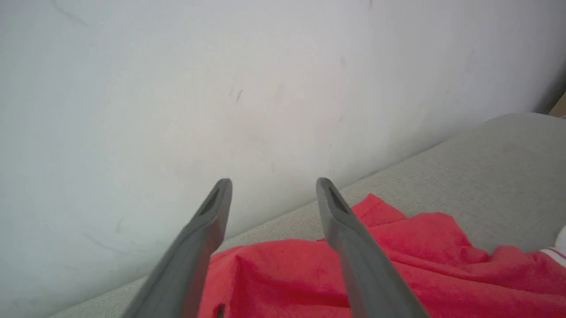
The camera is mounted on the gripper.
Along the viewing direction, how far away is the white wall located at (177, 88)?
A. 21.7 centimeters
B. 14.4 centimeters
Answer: A. 21.7 centimeters
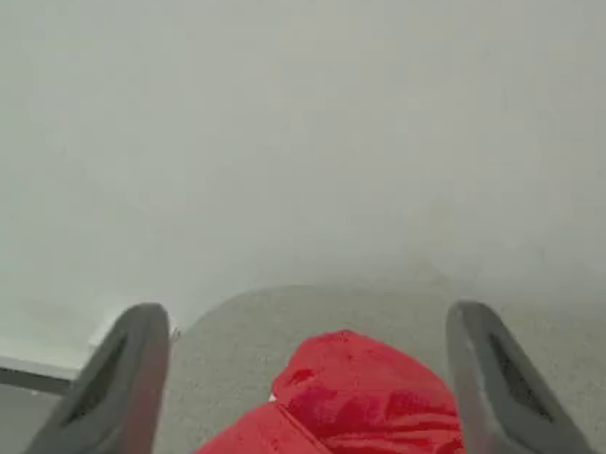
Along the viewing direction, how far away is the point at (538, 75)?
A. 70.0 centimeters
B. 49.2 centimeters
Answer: B. 49.2 centimeters
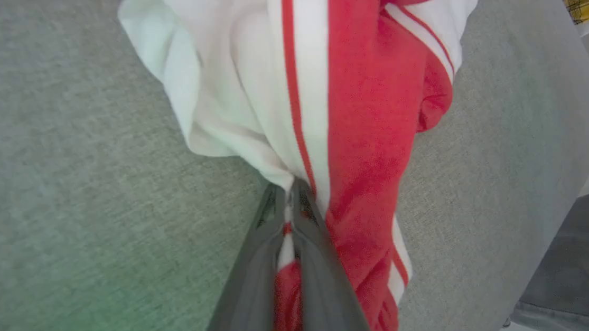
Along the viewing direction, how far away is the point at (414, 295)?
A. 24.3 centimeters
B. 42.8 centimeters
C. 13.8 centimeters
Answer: C. 13.8 centimeters
